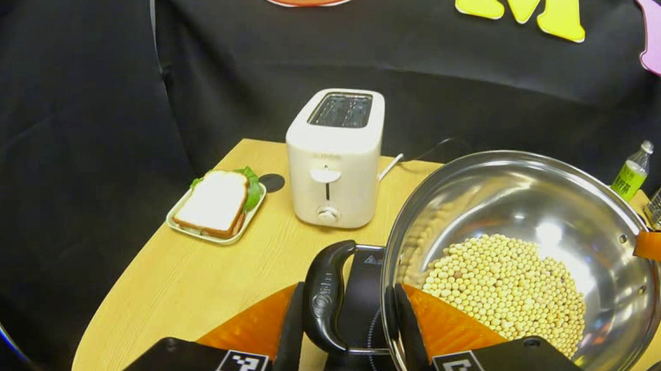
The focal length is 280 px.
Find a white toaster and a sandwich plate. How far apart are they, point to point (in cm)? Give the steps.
White toaster: pixel (336, 131), depth ~ 31.4 cm
Sandwich plate: pixel (223, 241), depth ~ 31.6 cm
Offset across the image ~ 21.3 cm
Depth offset = 31.6 - 31.4 = 0.2 cm
Straight-line distance = sqrt(offset across the image**2 + depth offset**2) = sqrt(21.3**2 + 0.2**2) = 21.3 cm
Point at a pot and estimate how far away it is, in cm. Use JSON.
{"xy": [514, 193], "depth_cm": 22.5}
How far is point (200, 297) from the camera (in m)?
0.25
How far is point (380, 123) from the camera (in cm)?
34.1
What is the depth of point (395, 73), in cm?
52.5
